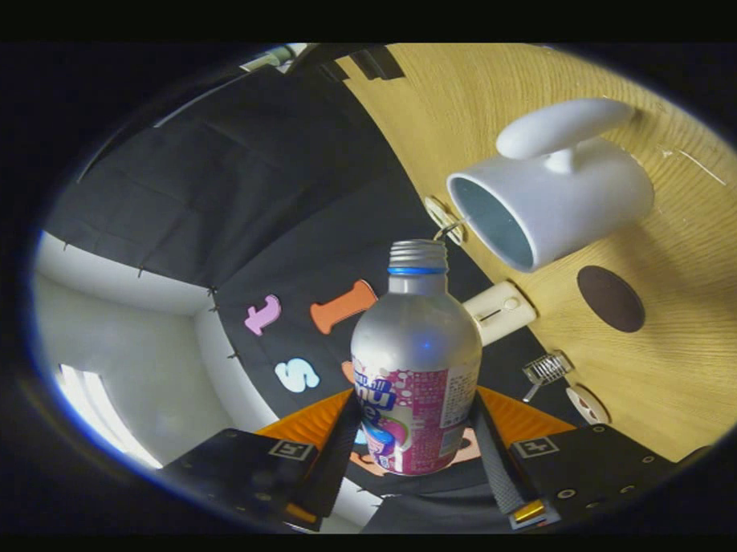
(1) Report the depth value at the white cup located at <562, 189>. I need it in centimeters. Round it. Spell it out.
Solution: Eight centimetres
(2) Check whether the bottle measures more than 8 centimetres from side to side. Reply YES or NO.
Solution: NO
